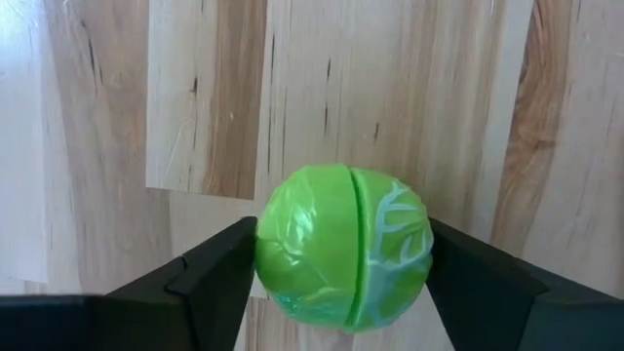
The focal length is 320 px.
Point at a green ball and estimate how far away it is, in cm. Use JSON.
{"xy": [345, 235], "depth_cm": 7.9}
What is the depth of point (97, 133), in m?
0.126
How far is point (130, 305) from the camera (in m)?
0.042
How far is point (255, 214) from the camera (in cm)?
12.4
